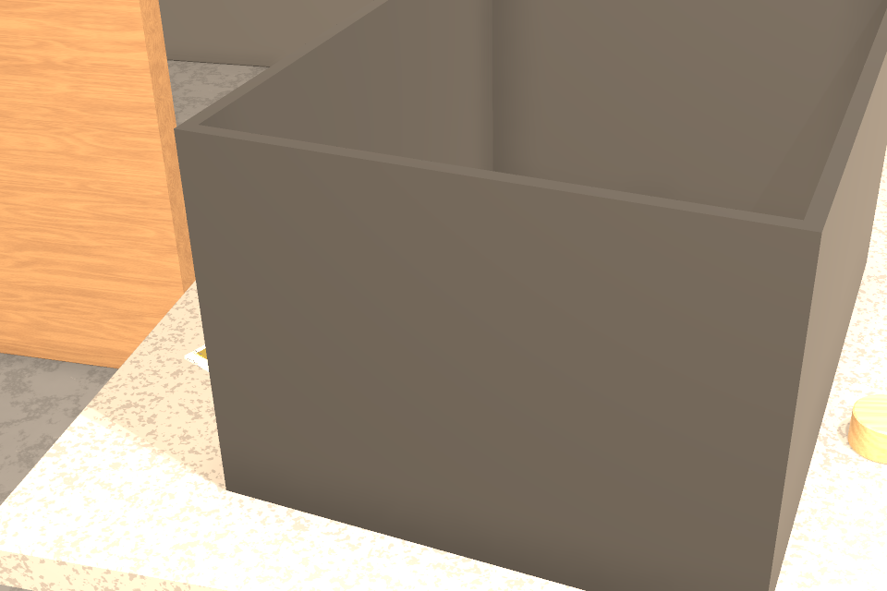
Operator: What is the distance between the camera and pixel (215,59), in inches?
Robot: Roughly 128.7 in.
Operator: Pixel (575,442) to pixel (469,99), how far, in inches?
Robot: Straight line: 15.7 in.
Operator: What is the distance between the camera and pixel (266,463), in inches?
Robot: Looks like 26.4 in.
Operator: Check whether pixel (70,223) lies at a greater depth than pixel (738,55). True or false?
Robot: True
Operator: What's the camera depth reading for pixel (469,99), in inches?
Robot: Roughly 35.7 in.
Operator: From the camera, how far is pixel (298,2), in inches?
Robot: It's about 123.1 in away.
